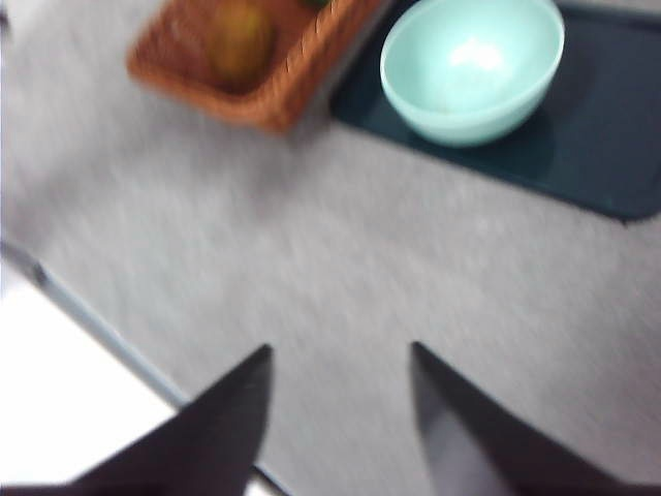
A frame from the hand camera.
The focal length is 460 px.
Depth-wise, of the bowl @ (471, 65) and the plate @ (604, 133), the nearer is the plate.
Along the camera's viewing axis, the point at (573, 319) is 28.3 cm out.
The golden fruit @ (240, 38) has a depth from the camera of 41.1 cm.
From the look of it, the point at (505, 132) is 32.7 cm from the camera.
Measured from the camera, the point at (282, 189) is 39.7 cm away.
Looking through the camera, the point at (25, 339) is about 42.5 cm away.
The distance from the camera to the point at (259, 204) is 39.9 cm.
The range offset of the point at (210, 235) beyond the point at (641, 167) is 10.1 cm.
